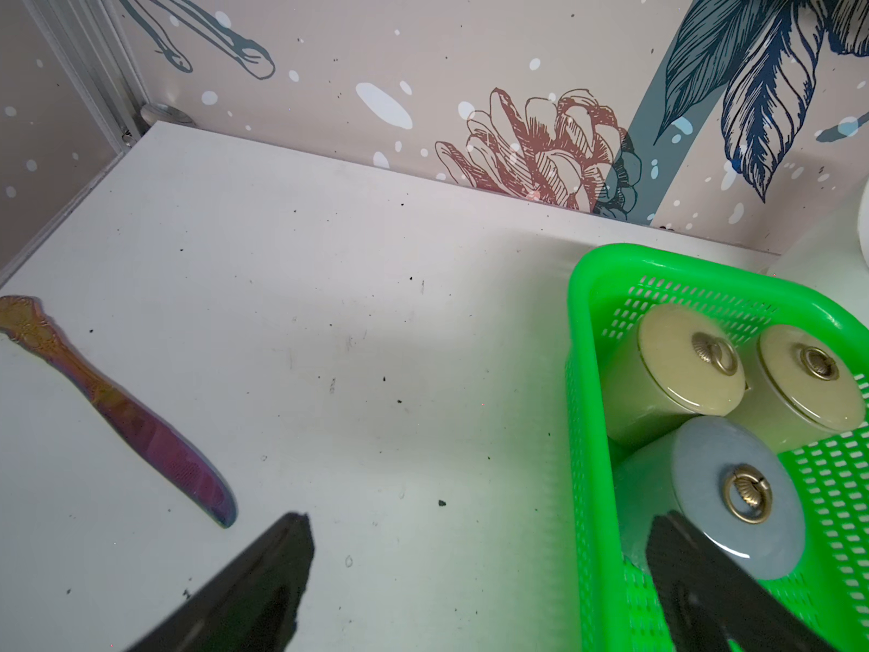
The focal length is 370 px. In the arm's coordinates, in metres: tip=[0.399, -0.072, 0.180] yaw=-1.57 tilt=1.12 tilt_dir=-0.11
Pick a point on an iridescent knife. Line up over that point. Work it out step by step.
Iridescent knife: pixel (168, 456)
Spot straight below the gripper: (422, 572)
Offset right in the image ≈ -0.163 m
Offset up in the image ≈ 0.054 m
Image right, in the arm's axes = (cos(yaw), sin(yaw)) = (cos(-1.57), sin(-1.57)) = (0.001, -1.000)
Image up, in the arm's axes = (-sin(yaw), cos(yaw)) = (1.000, 0.001)
Move = offset right × image right + offset up × image up = -0.163 × (0.001, -1.000) + 0.054 × (1.000, 0.001) = (0.054, 0.163) m
New position = tip + move = (0.399, -0.072) + (0.054, 0.163) = (0.453, 0.091) m
Distance to move = √(0.054² + 0.163²) = 0.172 m
Lined up already (within 0.02 m)? 0.172 ≥ 0.02, so no
